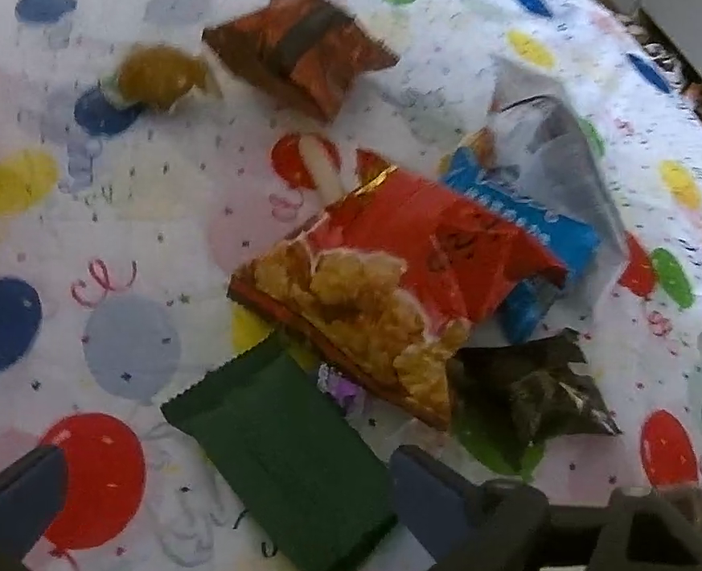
> Using depth, how far is the spot at [285, 117] from the spot at [679, 122]? Reply in plain English.
Straight-line distance, the spot at [285, 117] to the spot at [679, 122]: 33.5 centimetres.
> From the camera's viewpoint, is the spot at [18, 138] closer in than the spot at [285, 117]? Write 1 for yes and 0 for no.
1
> What's the depth to the spot at [28, 518]? Use a full sentence.
The distance from the camera to the spot at [28, 518] comes out to 10.5 centimetres.
> Would the spot at [679, 122] be farther from the viewpoint than the spot at [391, 254]? Write 1 for yes and 0 for no.
1
> Let me know the depth of the spot at [268, 447]. Use a full sentence.
The depth at the spot at [268, 447] is 19.6 centimetres.
